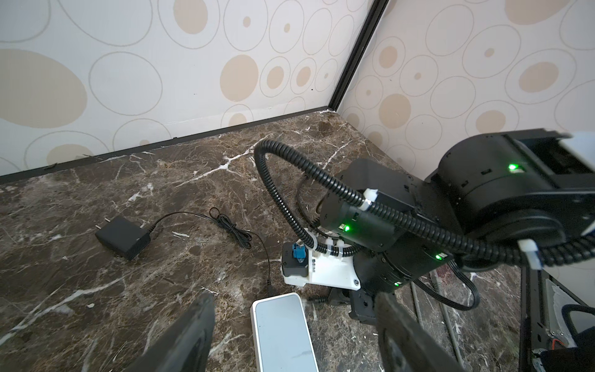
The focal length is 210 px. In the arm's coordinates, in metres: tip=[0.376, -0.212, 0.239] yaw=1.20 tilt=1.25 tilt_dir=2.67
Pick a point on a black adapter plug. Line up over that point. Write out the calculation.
Black adapter plug: pixel (121, 235)
Where the gripper would land: (237, 367)
Gap right in the image ≈ -0.177 m
Gap up in the image ≈ 0.122 m
Image right, in the arm's axes = (cos(yaw), sin(yaw)) = (cos(1.20), sin(1.20)) = (0.362, 0.932)
Image up, in the arm's axes = (-sin(yaw), cos(yaw)) = (-0.932, 0.362)
Move = gap right × image right + gap up × image up = -0.177 × (0.362, 0.932) + 0.122 × (-0.932, 0.362) = (-0.178, -0.121) m
New position = tip + move = (0.376, -0.212) + (-0.178, -0.121) = (0.198, -0.333) m
Length of the move = √((-0.178)² + (-0.121)²) = 0.215 m
Lined up to begin with (within 0.02 m)? 0.215 ≥ 0.02, so no
